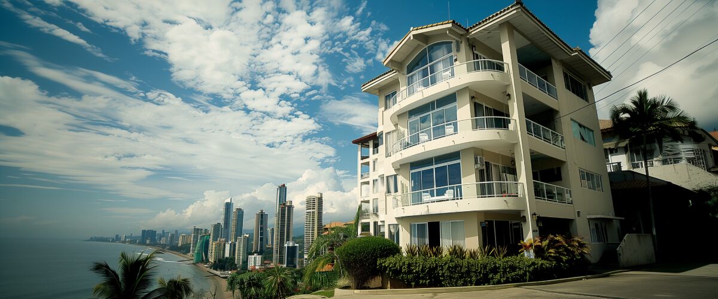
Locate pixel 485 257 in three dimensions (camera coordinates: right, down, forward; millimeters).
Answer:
(5114, 4365, 14258)

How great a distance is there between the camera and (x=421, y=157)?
18.8 m

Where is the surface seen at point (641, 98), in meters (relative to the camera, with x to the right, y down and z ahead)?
(18.99, -3.40, 23.75)

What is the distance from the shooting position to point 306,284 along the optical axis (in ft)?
65.9

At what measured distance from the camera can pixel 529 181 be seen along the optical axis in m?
16.0

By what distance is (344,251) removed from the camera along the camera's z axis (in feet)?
51.8

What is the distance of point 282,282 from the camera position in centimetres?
2336

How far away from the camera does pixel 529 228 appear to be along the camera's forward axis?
50.2 feet

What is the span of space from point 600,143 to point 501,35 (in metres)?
12.4

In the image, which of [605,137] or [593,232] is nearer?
[593,232]

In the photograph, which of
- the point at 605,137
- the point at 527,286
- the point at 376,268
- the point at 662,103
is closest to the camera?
the point at 527,286

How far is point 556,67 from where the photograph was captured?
21.4 m

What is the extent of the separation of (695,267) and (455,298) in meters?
15.5

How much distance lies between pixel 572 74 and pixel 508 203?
13243mm

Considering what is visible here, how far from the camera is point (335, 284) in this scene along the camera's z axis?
17906 mm

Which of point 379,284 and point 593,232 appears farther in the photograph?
point 593,232

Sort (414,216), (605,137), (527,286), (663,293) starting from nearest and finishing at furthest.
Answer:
(663,293), (527,286), (414,216), (605,137)

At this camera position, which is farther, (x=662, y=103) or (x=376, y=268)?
(x=662, y=103)

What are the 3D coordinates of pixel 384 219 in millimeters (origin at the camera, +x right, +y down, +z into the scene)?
(1766, 4882, 24500)

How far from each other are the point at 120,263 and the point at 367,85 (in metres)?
18.6

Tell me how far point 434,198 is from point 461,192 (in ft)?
5.35

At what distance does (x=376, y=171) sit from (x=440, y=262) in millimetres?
24176

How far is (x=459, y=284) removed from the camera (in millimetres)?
13586
